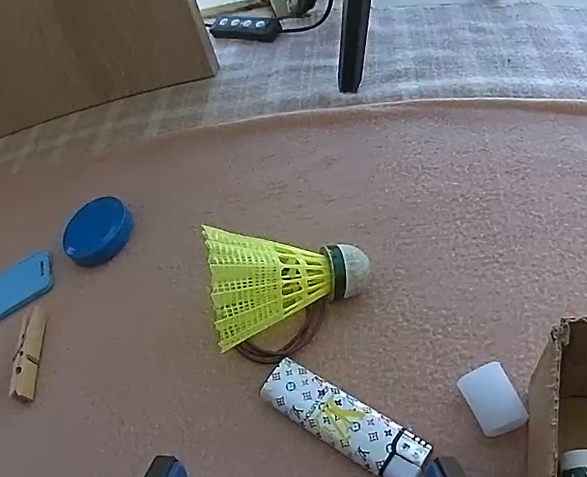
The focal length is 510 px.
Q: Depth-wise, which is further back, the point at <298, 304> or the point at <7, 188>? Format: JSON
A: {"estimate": "point at <7, 188>"}
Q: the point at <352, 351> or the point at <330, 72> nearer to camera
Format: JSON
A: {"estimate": "point at <352, 351>"}
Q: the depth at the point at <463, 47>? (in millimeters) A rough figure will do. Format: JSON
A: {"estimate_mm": 358}
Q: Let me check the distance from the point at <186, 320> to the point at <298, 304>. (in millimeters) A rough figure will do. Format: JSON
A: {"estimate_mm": 70}
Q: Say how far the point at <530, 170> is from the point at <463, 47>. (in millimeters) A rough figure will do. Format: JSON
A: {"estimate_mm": 137}
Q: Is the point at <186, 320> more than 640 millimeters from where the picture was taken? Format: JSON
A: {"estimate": false}
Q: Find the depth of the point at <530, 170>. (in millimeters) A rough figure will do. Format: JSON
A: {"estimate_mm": 272}
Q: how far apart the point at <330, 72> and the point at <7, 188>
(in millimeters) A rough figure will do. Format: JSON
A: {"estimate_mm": 286}
